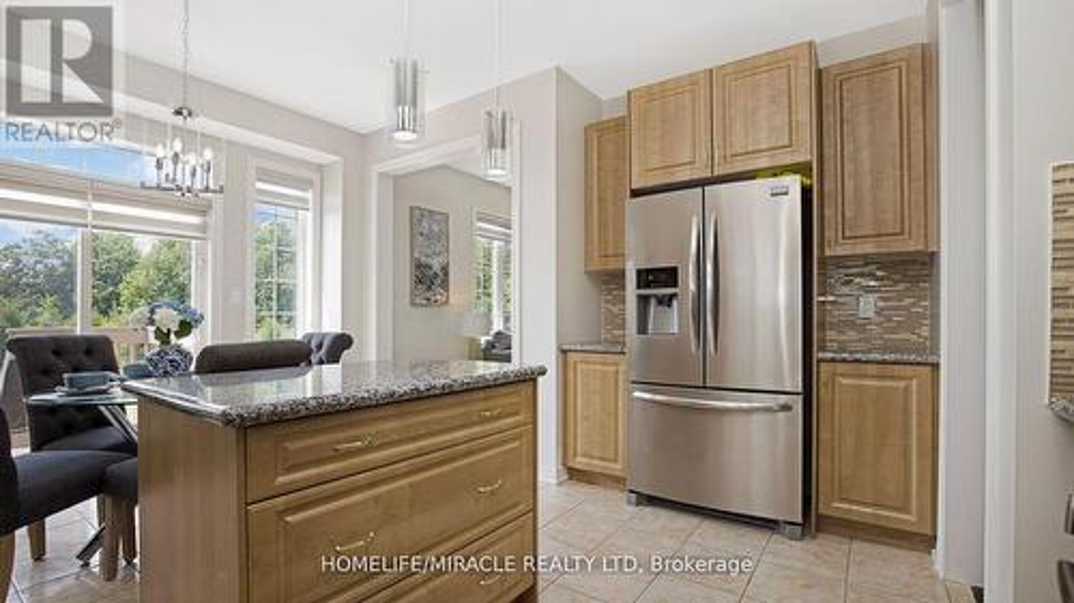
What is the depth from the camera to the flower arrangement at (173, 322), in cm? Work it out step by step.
Edges: (133, 319), (204, 319)
Actual span across the line of sight ≈ 33.5 cm
Span in pixels = 204 - 133 = 71 px
Focal length ≈ 530 px
Distance = focal length * actual span / span in pixels = 530 * 33.5 / 71 = 250.1 cm
